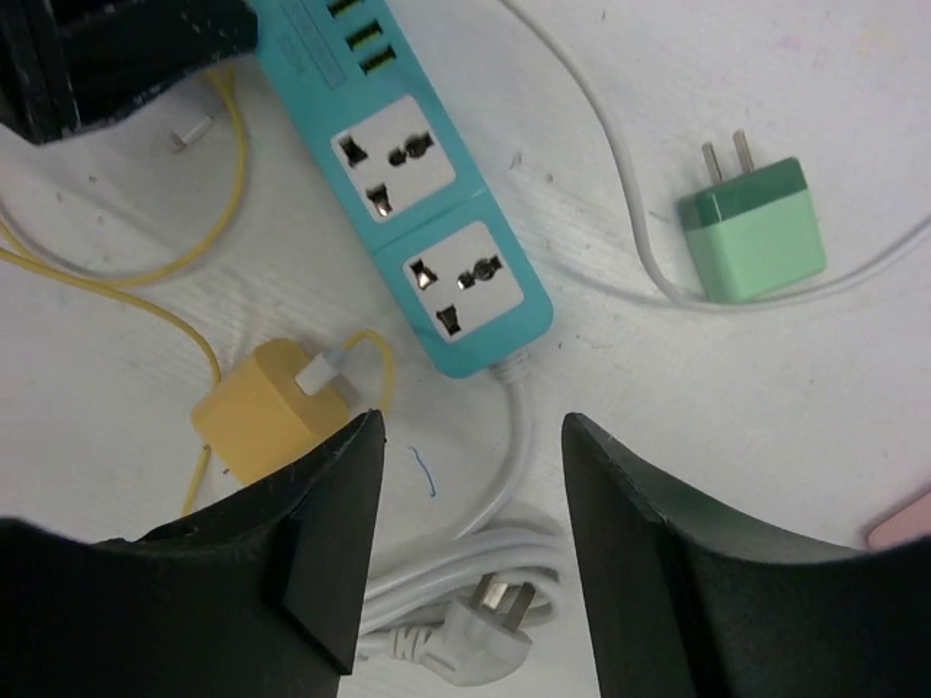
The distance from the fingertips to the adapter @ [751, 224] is 0.134 m.
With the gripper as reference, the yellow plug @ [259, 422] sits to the left.
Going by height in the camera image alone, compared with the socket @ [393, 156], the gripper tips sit lower.
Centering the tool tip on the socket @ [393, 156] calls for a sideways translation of 0.028 m left.
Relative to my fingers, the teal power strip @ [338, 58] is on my left.
